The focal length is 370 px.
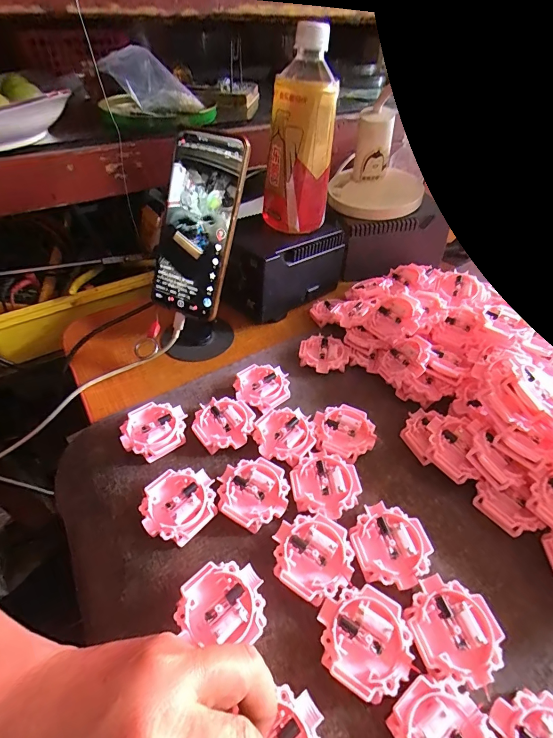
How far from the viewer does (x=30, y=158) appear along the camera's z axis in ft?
1.144

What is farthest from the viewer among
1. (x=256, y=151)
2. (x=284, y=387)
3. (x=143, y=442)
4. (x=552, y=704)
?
(x=256, y=151)

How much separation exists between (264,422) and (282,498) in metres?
0.073

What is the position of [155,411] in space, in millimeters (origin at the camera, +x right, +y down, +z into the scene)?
(-109, 38, 330)

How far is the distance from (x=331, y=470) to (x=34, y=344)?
0.411 m

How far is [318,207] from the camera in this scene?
1.413 ft

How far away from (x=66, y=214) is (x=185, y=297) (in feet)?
0.811

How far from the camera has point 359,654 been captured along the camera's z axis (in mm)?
214

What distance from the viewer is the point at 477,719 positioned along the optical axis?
0.196 m

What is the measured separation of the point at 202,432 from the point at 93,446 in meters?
0.098

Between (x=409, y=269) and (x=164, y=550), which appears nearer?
(x=164, y=550)

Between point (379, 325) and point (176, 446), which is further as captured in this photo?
point (379, 325)

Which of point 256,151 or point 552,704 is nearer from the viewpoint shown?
point 552,704

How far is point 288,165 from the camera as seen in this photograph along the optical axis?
1.293ft

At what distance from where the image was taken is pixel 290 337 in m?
0.433

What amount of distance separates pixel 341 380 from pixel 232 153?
0.775 feet

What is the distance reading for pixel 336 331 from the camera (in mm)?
439

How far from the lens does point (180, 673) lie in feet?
0.531

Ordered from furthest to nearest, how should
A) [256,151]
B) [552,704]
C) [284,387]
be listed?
[256,151], [284,387], [552,704]

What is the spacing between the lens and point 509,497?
28.3 centimetres

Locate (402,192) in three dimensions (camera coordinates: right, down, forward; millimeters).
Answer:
(191, -268, 556)

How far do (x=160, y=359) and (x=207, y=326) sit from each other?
0.231 ft

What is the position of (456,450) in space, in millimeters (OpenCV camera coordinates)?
(147, 67, 300)
